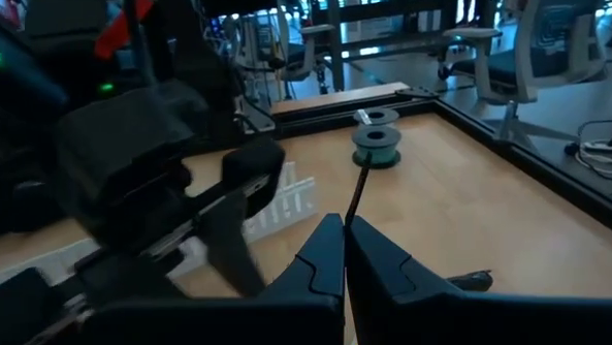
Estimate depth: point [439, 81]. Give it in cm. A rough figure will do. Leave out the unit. 304
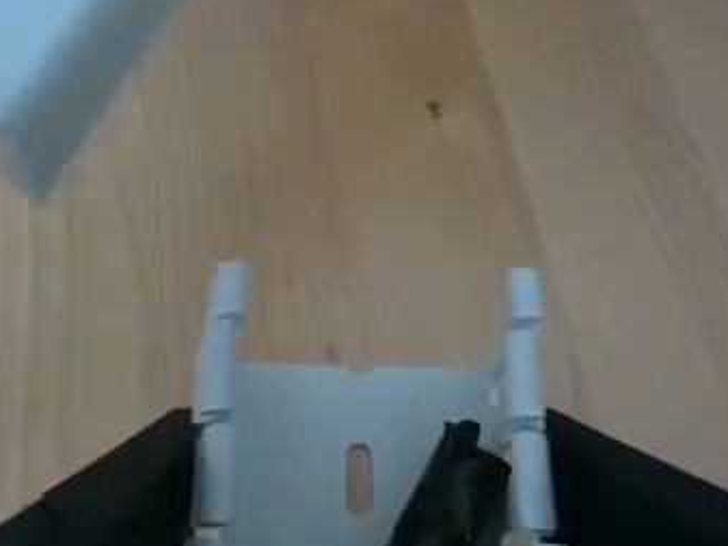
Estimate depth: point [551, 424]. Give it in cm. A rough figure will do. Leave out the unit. 10
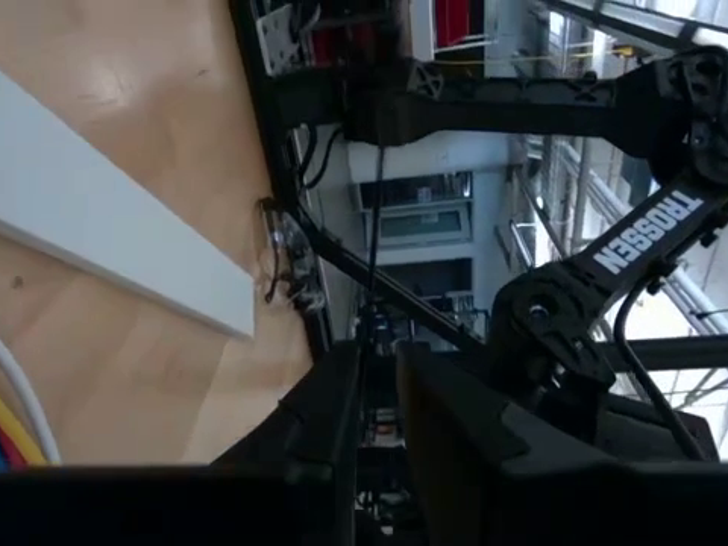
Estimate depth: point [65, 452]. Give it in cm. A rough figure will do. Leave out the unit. 18
